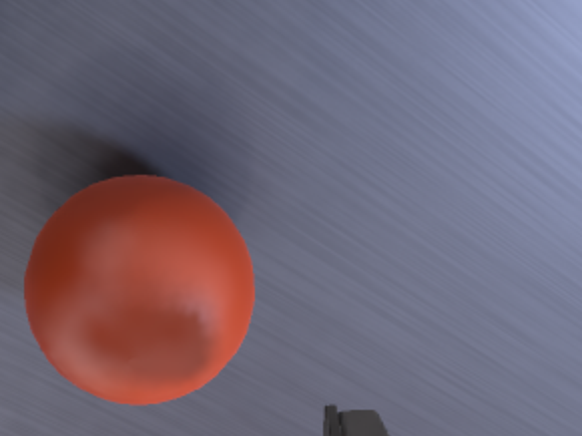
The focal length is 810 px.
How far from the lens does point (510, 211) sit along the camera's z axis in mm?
164

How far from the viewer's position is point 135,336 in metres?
0.121

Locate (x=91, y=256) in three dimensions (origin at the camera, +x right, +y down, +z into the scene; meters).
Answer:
(-0.030, 0.006, 0.122)

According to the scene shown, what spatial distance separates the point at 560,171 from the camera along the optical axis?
0.161m

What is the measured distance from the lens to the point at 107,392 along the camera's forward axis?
0.128 m

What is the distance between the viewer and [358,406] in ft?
0.612

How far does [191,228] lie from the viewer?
127 mm

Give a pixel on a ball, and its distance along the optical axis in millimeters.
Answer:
(139, 290), 120 millimeters

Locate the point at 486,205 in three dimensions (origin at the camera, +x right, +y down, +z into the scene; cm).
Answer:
(3.8, -0.2, 16.3)

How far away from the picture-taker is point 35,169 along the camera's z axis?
0.148 metres

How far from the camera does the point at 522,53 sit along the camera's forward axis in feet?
0.484
